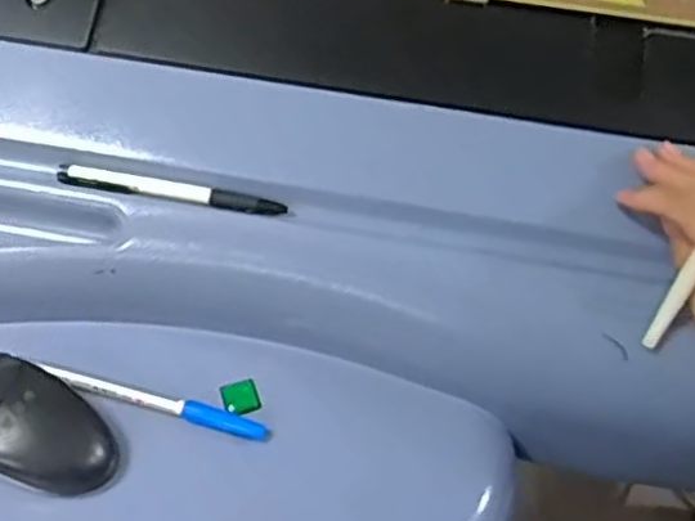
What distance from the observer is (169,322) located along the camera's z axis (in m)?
0.503

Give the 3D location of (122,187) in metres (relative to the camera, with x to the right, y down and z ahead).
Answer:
(-0.128, -0.042, 0.483)

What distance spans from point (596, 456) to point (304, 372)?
0.585ft

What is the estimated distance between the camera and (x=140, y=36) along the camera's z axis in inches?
19.79

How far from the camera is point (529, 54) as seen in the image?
51.2 centimetres

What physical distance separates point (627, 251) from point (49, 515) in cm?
35.8

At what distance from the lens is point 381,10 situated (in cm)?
51.2

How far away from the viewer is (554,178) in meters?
0.476

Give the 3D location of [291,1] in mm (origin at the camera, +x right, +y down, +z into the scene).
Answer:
(-34, -155, 509)

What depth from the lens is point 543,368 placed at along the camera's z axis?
48.5cm

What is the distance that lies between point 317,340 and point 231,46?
0.594 feet

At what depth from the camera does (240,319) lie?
1.654ft

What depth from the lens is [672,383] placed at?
463mm

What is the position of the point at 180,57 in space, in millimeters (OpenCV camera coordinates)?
(-98, -120, 498)

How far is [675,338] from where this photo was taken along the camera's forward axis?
0.457 m

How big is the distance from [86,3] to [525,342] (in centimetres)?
33.0

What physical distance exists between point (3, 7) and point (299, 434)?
31.6 centimetres

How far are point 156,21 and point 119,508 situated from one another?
0.290 meters
